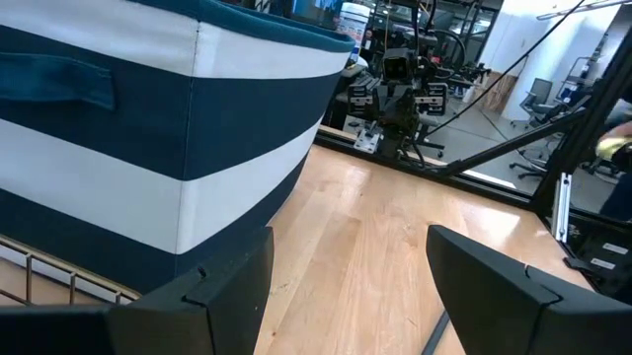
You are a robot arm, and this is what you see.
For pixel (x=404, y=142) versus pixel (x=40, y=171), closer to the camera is pixel (x=40, y=171).
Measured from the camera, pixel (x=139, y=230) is 0.223 m away.
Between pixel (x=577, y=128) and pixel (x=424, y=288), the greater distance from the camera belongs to pixel (x=577, y=128).
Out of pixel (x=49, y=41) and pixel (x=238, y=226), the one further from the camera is pixel (x=238, y=226).
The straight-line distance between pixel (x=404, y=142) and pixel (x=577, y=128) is 0.350 m.
